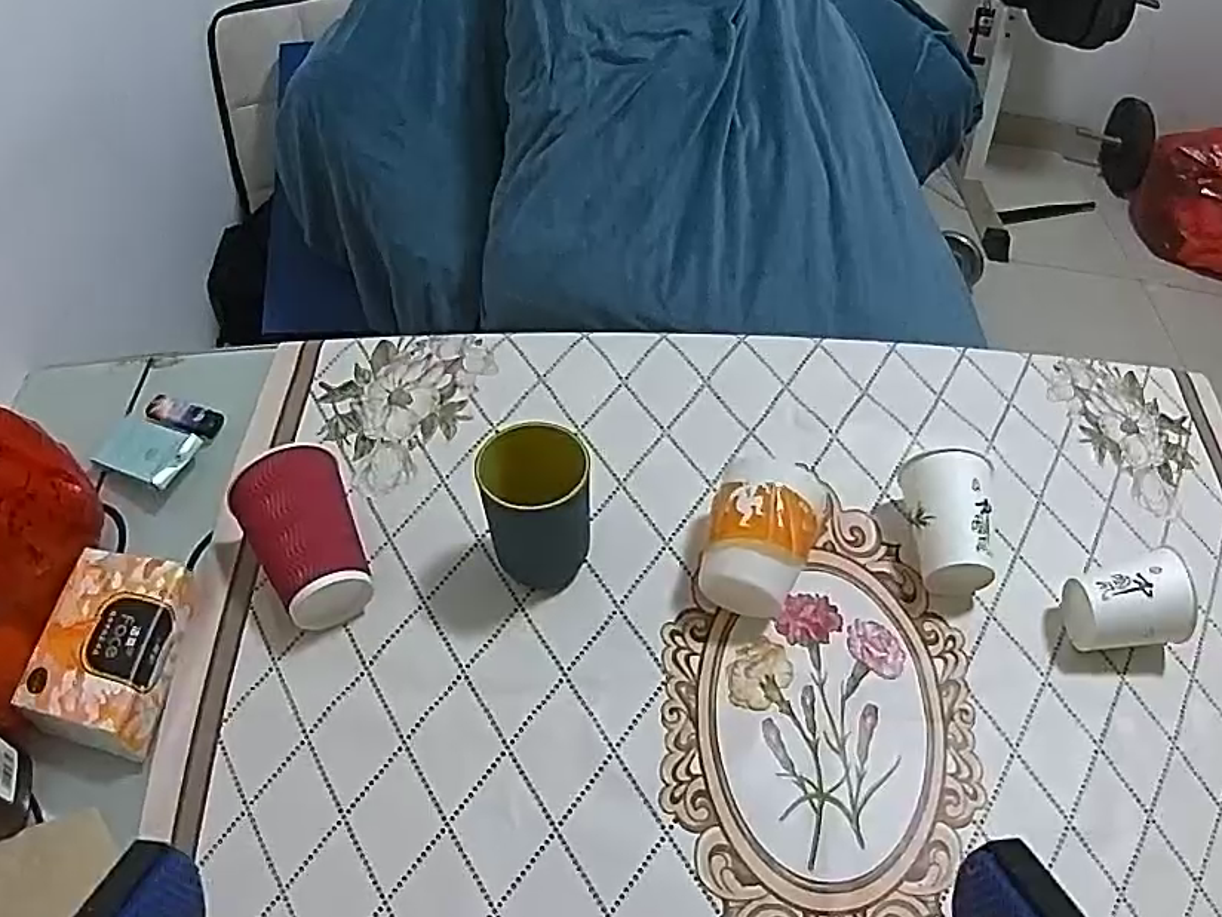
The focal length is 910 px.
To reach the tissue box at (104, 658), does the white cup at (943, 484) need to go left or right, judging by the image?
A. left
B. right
A. left
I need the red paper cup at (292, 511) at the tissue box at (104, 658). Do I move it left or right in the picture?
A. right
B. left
B. left
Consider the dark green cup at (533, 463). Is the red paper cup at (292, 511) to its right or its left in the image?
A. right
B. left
B. left
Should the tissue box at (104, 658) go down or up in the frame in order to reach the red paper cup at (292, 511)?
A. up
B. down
A. up
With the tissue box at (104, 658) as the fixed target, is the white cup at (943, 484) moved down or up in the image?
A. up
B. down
B. down
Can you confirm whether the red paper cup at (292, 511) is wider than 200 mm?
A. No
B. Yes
A. No
